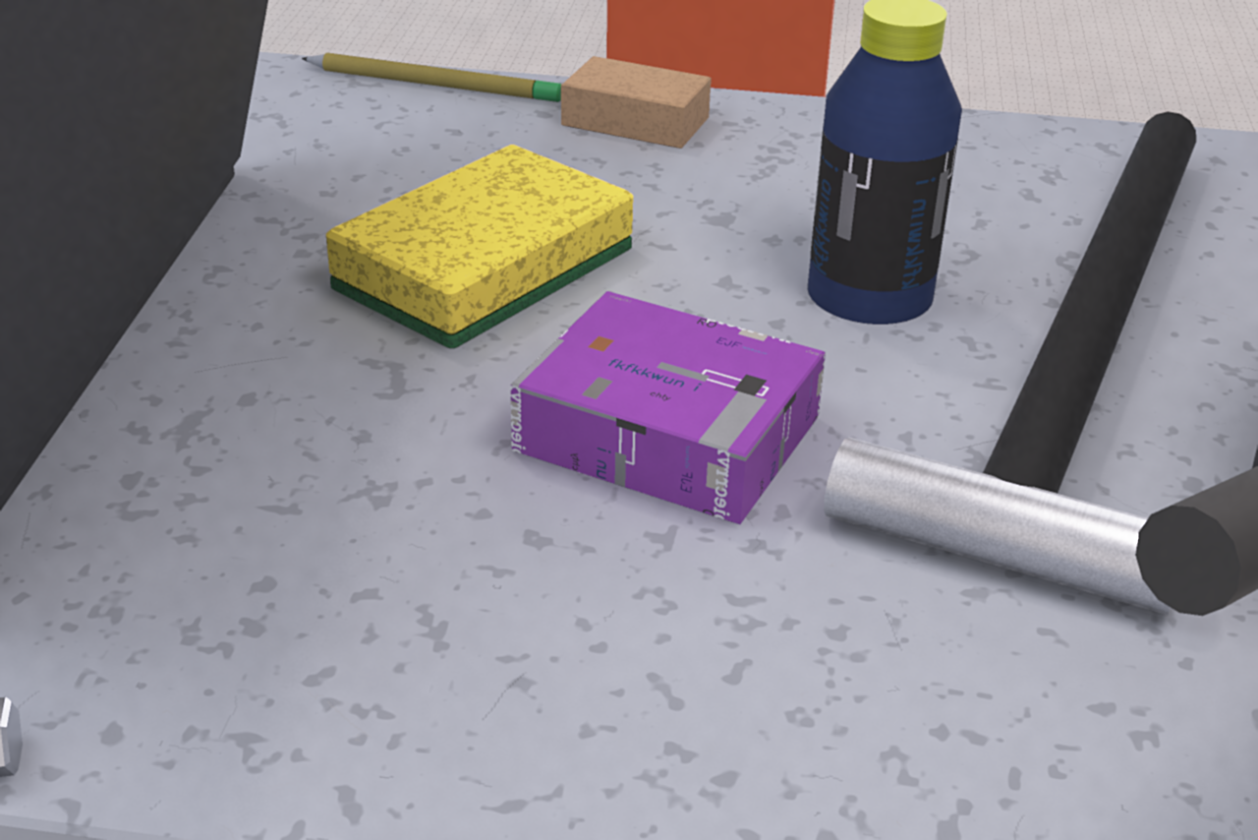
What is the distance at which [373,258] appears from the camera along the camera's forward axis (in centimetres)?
62.0

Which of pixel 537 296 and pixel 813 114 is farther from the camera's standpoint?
pixel 813 114

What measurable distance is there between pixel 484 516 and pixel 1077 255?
30.0cm

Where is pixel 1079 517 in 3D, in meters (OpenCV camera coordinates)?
(0.138, 0.030, 0.497)

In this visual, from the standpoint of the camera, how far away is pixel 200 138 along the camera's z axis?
25.14 inches

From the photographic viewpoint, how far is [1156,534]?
31.4 centimetres

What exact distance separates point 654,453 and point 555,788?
0.434 feet

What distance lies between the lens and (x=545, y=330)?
627 mm

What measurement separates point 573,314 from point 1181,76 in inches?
93.35

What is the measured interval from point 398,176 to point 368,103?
0.081 metres

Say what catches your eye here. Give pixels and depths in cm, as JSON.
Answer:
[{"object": "pen", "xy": [437, 76], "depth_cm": 80.7}, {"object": "sponge", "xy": [480, 244], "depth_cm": 62.7}]

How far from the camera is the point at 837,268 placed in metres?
0.629

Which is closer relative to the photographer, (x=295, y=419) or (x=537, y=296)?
(x=295, y=419)

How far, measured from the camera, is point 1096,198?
0.729 meters

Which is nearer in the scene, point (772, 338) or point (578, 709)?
point (578, 709)

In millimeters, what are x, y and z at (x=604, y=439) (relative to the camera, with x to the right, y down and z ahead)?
(-8, 6, 539)

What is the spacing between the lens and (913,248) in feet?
2.031

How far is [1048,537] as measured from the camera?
1.630ft
